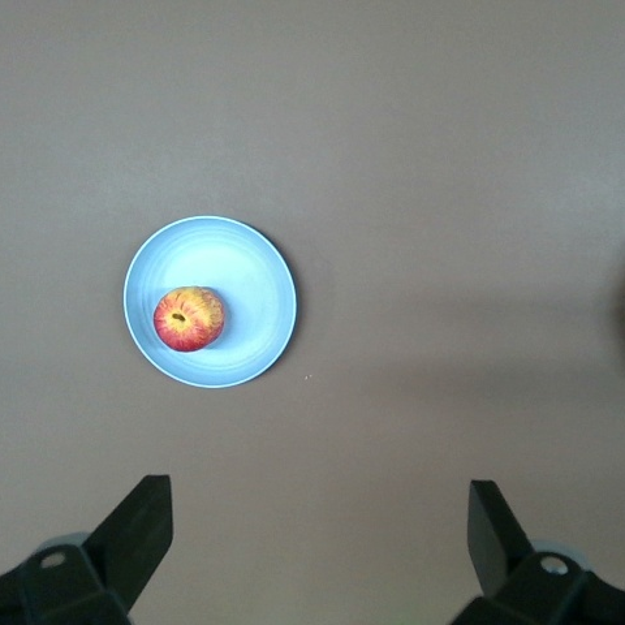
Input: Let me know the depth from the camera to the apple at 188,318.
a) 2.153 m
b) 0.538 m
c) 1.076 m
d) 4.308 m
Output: b)
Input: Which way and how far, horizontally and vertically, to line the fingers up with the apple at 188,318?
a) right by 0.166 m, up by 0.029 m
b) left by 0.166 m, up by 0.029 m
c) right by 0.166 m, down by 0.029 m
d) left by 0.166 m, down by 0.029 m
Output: b)
